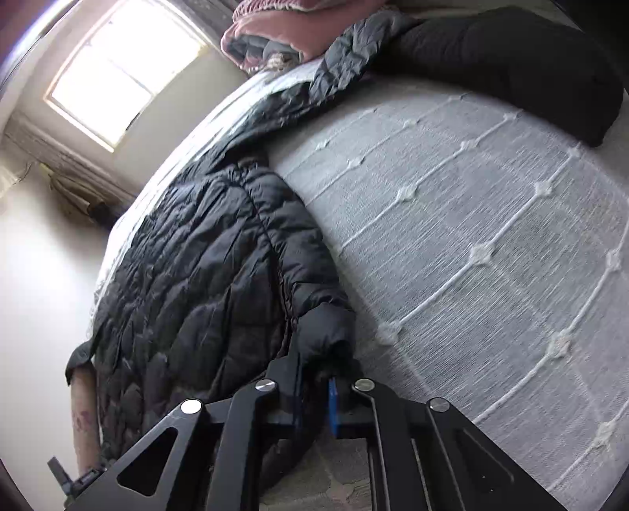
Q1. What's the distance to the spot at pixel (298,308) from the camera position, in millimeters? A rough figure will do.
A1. About 131 millimetres

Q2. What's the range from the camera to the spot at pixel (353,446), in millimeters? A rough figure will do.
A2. About 113 millimetres

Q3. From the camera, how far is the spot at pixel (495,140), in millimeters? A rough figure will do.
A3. About 140 millimetres

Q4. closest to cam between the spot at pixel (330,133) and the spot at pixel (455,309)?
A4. The spot at pixel (455,309)

